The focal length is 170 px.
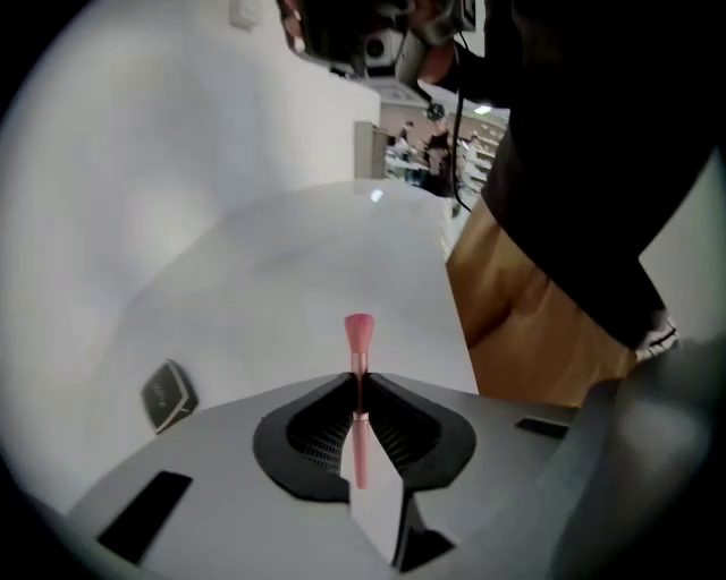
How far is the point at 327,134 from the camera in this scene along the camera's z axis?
2.191 feet

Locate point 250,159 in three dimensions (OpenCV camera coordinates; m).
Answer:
(-0.326, -0.389, 0.373)

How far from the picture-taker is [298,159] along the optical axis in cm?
57.3

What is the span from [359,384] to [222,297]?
0.29m

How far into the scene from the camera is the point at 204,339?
0.20 m

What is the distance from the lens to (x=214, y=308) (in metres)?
0.23

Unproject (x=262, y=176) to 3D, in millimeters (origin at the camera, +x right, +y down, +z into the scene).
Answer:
(-317, -371, 442)

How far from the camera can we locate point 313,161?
0.66 m

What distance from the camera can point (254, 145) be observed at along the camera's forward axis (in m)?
0.36

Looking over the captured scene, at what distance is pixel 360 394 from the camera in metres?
0.10

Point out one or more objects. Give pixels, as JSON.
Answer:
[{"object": "pink brush", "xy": [359, 335]}]

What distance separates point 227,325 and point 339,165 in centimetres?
104.2

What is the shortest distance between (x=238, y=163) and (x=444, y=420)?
62.2cm

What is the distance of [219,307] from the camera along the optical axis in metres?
0.24

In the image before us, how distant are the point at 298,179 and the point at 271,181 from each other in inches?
6.32
